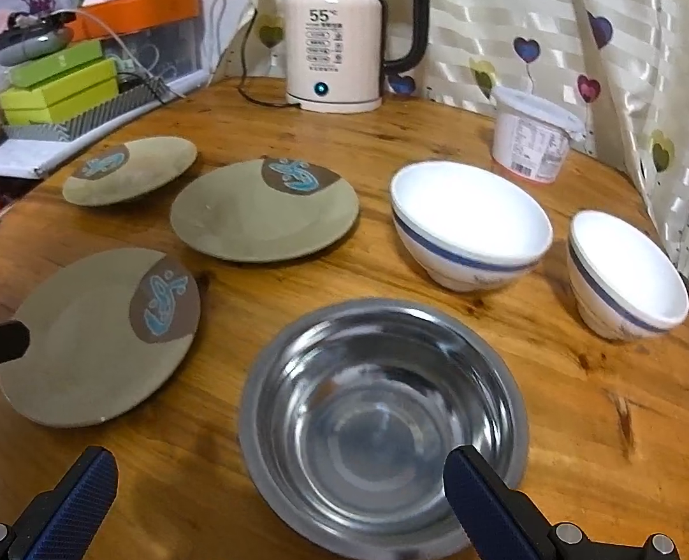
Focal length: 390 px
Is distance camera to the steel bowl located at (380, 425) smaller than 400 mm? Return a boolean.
true
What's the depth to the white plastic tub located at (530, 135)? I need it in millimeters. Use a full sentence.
In camera coordinates, the white plastic tub located at (530, 135) has a depth of 384 mm.
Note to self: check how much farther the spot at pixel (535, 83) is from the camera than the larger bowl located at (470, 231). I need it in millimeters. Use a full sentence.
Compared with the larger bowl located at (470, 231), the spot at pixel (535, 83) is farther from the lens by 292 mm.
